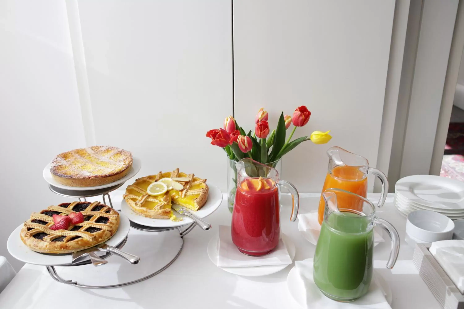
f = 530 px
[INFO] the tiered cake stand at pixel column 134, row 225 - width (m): 0.41
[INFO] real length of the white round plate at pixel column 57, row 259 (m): 0.29
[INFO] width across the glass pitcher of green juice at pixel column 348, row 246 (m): 0.19
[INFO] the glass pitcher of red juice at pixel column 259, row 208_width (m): 0.17
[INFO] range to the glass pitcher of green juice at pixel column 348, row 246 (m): 1.21
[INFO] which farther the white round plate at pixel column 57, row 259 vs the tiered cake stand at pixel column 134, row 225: tiered cake stand
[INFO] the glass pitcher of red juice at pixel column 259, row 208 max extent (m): 0.24
